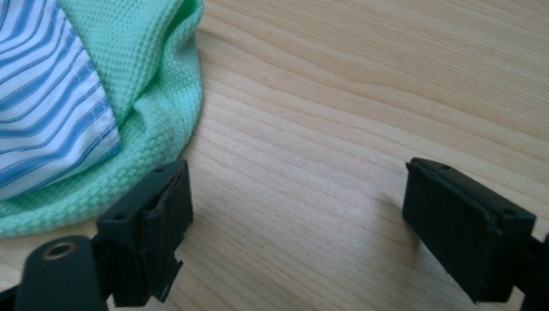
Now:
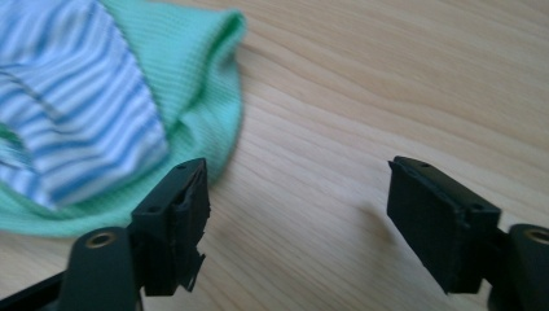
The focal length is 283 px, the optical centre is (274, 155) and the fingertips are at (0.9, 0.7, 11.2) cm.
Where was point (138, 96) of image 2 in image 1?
[85, 82]
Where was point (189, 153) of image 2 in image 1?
[142, 140]
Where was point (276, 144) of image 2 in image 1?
[239, 130]
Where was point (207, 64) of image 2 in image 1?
[163, 47]
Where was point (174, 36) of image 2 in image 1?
[124, 18]
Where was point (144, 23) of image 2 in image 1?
[91, 6]
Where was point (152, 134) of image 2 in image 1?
[100, 121]
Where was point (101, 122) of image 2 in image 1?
[42, 110]
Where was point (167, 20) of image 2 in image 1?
[117, 1]
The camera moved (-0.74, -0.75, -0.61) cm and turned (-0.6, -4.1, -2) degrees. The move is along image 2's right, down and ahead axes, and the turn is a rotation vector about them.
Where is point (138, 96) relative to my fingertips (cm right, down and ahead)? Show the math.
In image 1: (85, 82)
Lens distortion: small
Without the rotation = (85, 82) rotated by (0.6, 4.1, 2) degrees = (115, 76)
Parallax in x = 115 - 138 = -23 px
Pixels from centre = 115 - 274 = -159 px
Depth = (focal length * move right - pixels from centre * move ahead) / parallax = (283 * (-0.74) - (-159) * (-0.61)) / (-23) = (-209.42 - 96.99) / (-23) = -306.41 / (-23) = 13.3 cm
Right of the camera = (x - centre x) * depth / focal length = (138 - 274) * 13.3 / 283 = -6.4 cm
Down from the camera = (y - centre y) * depth / focal length = (96 - 155) * 13.3 / 283 = -2.8 cm
Offset = (right, down, depth) - fingertips = (-6.4, -2.8, 13.3) - (0.9, 0.7, 11.2) = (-7.3, -3.5, 2.1) cm
If I closed now, would that point be between the fingertips? no
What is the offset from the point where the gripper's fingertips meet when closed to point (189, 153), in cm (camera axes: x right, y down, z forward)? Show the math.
In image 1: (142, 140)
Lens distortion: small
Without the rotation = (142, 140) rotated by (0.6, 4.1, 2) degrees = (166, 133)
Parallax in x = 166 - 189 = -23 px
Pixels from centre = 166 - 274 = -108 px
Depth = (focal length * move right - pixels from centre * move ahead) / parallax = (283 * (-0.74) - (-108) * (-0.61)) / (-23) = (-209.42 - 65.88) / (-23) = -275.3 / (-23) = 12.0 cm
Right of the camera = (x - centre x) * depth / focal length = (189 - 274) * 12.0 / 283 = -3.6 cm
Down from the camera = (y - centre y) * depth / focal length = (153 - 155) * 12.0 / 283 = -0.1 cm
Offset = (right, down, depth) - fingertips = (-3.6, -0.1, 12.0) - (0.9, 0.7, 11.2) = (-4.5, -0.8, 0.8) cm
If I closed now, would that point be between the fingertips? maybe
